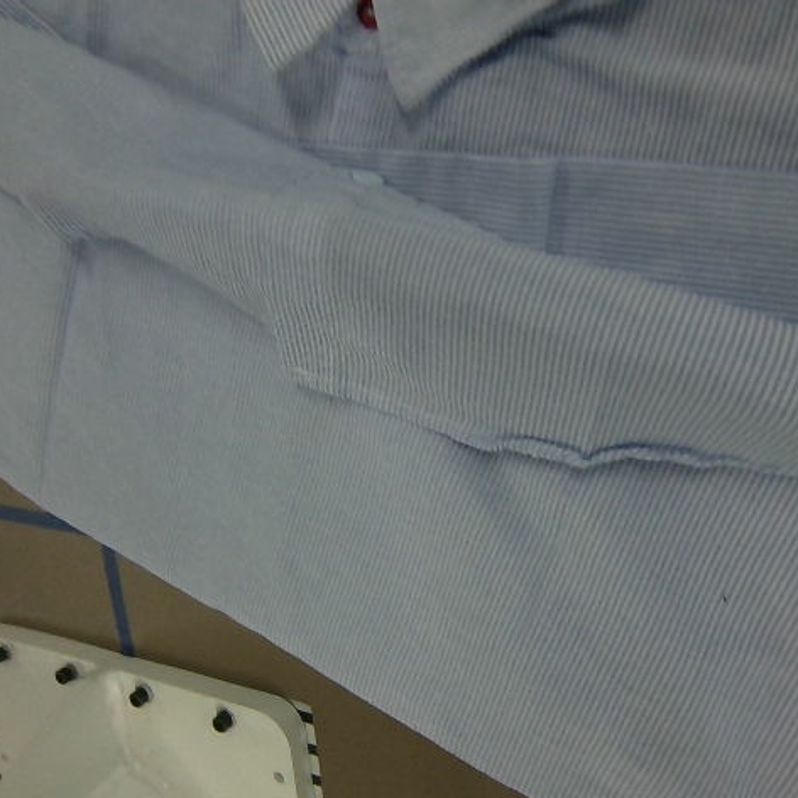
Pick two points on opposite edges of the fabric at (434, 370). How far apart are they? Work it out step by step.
Physical size ≈ 25.8 cm
Edge pixels: (434, 90), (434, 739)
Size in pixels = 739 - 90 = 649 px
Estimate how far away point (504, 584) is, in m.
0.297
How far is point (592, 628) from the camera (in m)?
0.289
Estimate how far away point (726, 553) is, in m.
0.268
